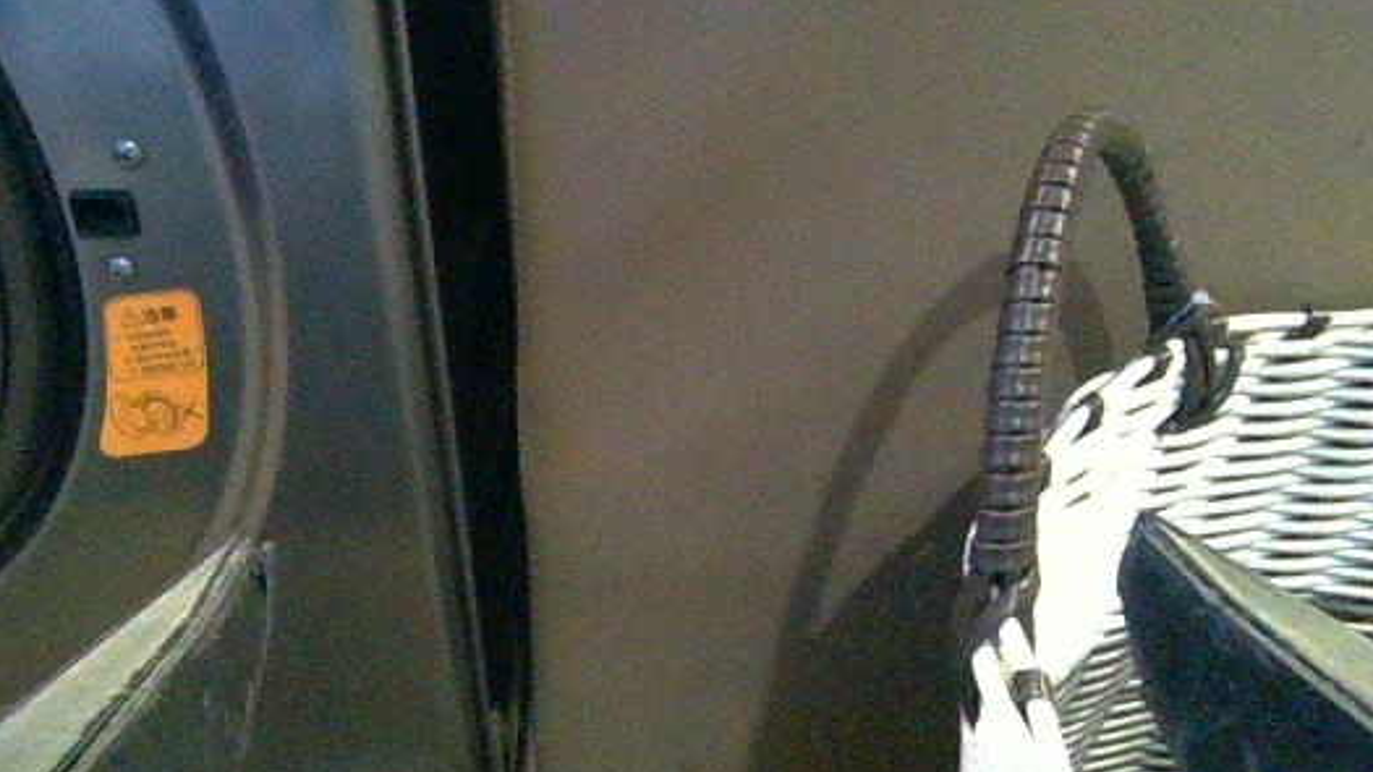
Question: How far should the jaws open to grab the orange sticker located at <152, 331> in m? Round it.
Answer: 0.03 meters

